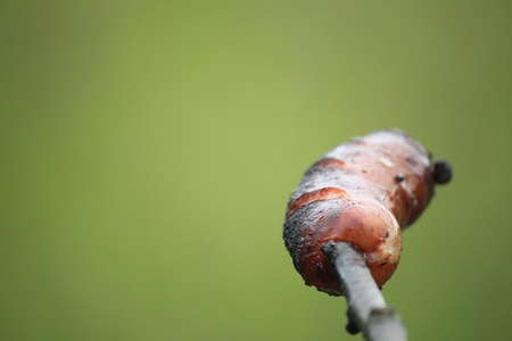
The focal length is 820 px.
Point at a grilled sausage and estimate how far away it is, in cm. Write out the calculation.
Location: (361, 204)
Opposite edges: (295, 265), (422, 147)
Span in the image = √((422 - 295)² + (265 - 147)²) = 173 px
Actual span ≈ 6.5 cm
Distance = focal length × actual span / span in the image = 820 × 6.5 / 173 = 30.8 cm
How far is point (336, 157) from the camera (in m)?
0.344
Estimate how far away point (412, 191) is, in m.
0.358
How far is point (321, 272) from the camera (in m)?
0.278
